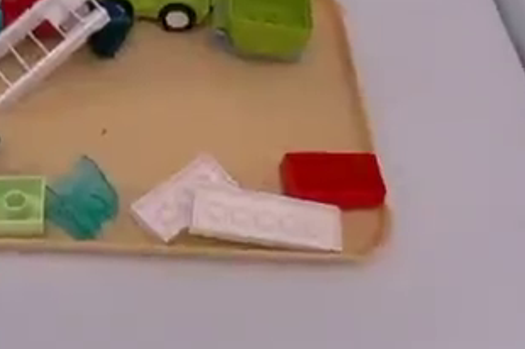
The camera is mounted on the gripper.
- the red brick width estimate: 3.5 cm
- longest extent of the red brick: 6.8 cm
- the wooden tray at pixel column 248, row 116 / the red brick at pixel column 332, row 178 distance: 8.4 cm
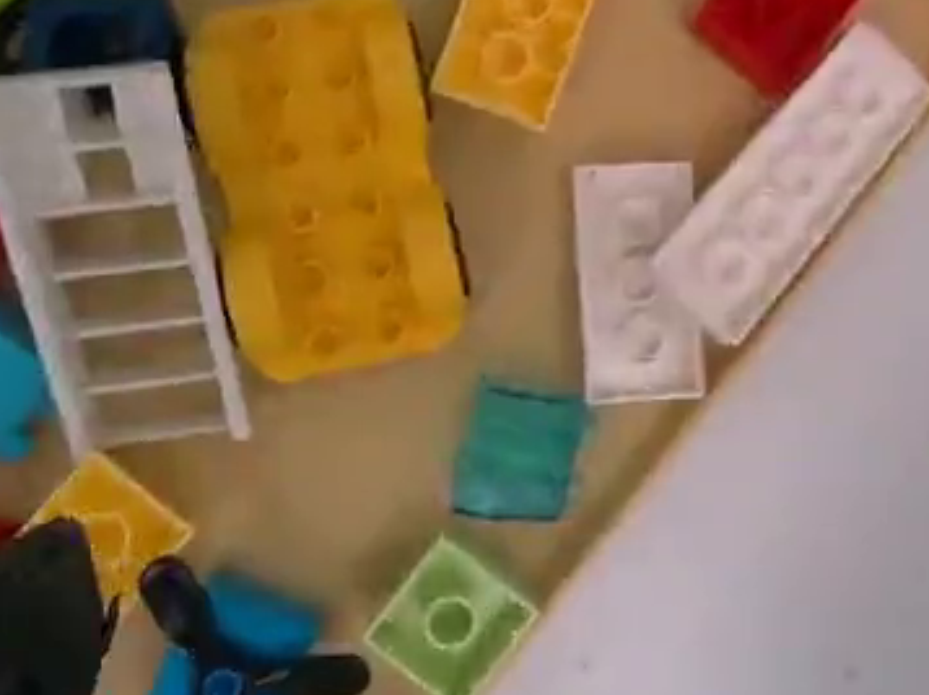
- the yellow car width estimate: 5.3 cm
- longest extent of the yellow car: 9.7 cm
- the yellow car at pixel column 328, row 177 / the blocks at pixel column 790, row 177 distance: 12.3 cm
